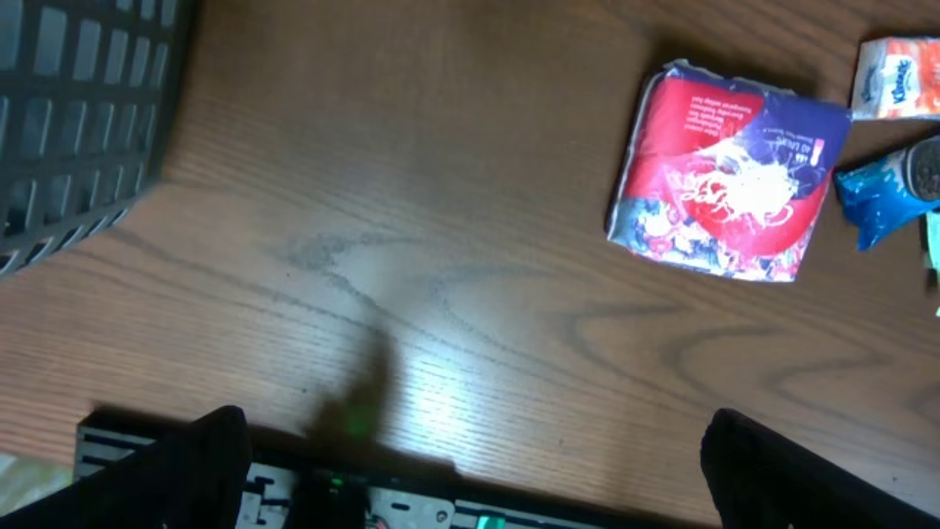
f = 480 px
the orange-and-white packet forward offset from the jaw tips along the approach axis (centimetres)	27.1
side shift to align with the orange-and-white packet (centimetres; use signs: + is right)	28.9
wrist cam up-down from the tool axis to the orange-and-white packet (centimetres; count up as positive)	3.6
